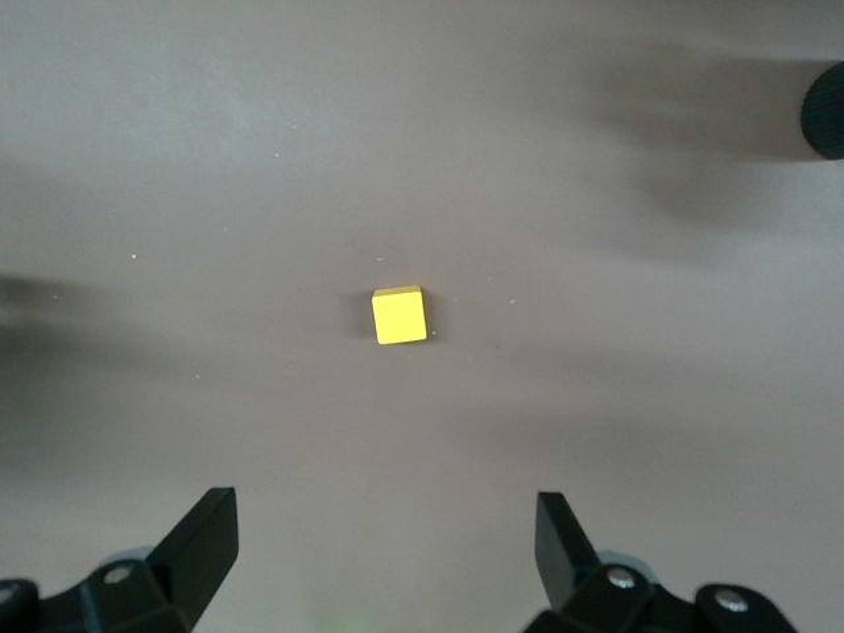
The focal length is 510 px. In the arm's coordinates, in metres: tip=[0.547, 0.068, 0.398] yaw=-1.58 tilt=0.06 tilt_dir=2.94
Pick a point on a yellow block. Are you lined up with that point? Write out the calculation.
Yellow block: at (397, 306)
Where the gripper would land: (414, 317)
Offset right in the image ≈ -0.016 m
Offset up in the image ≈ 0.011 m
Image right, in the arm's axes = (cos(yaw), sin(yaw)) = (cos(-1.58), sin(-1.58)) = (-0.009, -1.000)
Image up, in the arm's axes = (-sin(yaw), cos(yaw)) = (1.000, -0.009)
Move = offset right * image right + offset up * image up = -0.016 * (-0.009, -1.000) + 0.011 * (1.000, -0.009) = (0.011, 0.016) m
Goal = tip + move = (0.547, 0.068) + (0.011, 0.016) = (0.558, 0.084) m
Length of the move = sqrt(0.011^2 + 0.016^2) = 0.019 m
Lined up (within 0.02 m)? 0.019 < 0.02, so yes
